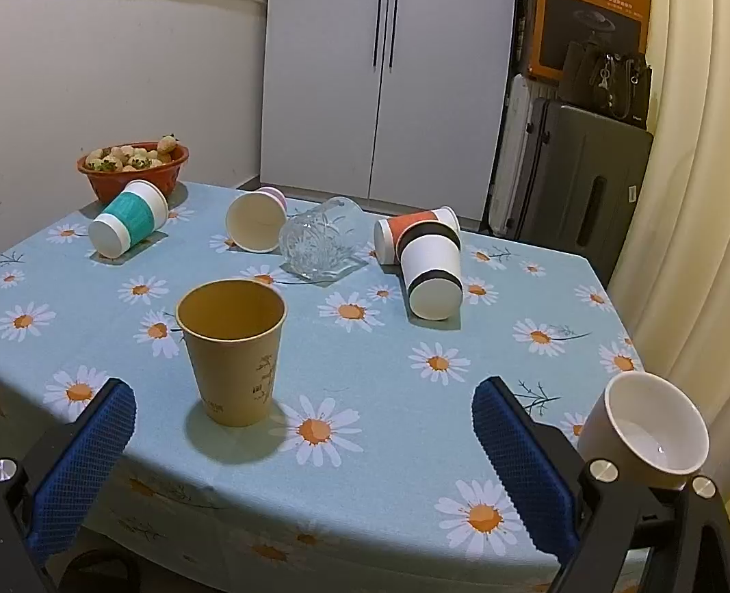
| which nearer the point at <508, 109> or the point at <633, 100> | the point at <633, 100> |
| the point at <441, 363> observed depth | 0.371 m |
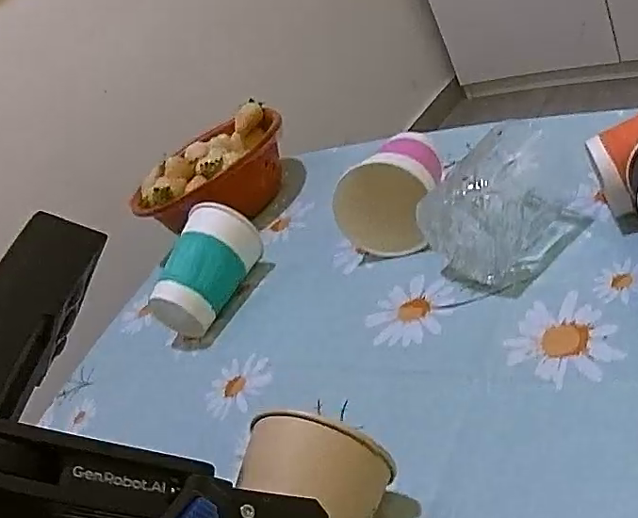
| which nearer the point at <567, 444> or the point at <495, 49> | the point at <567, 444> |
| the point at <247, 77> observed depth | 1.120 m |
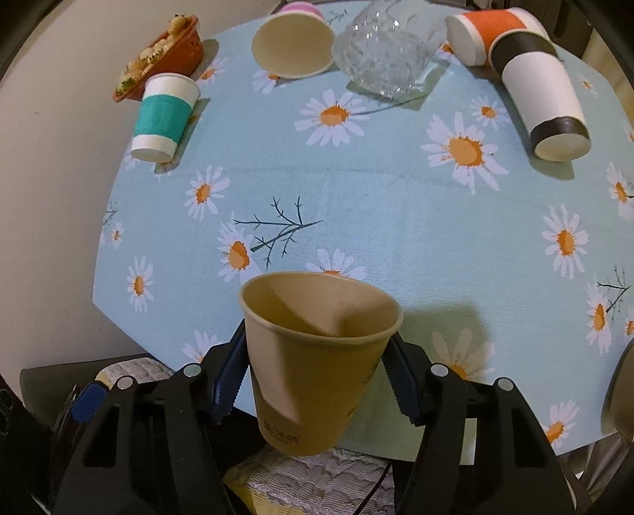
| which nearer the point at <194, 316> or the point at <253, 347> | the point at <253, 347> |
| the point at <245, 389> observed depth | 0.169 m |
